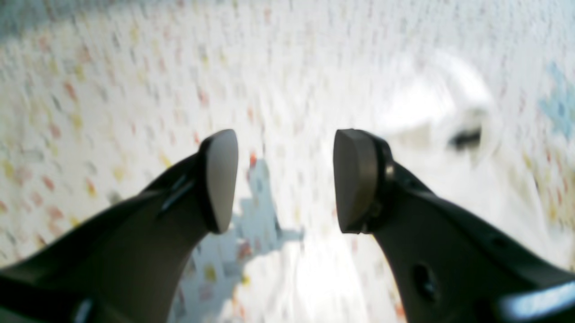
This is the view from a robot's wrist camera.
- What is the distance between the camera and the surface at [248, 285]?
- 23.8 cm
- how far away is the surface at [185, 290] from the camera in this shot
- 23.3 cm
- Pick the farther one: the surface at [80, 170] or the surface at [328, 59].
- the surface at [328, 59]
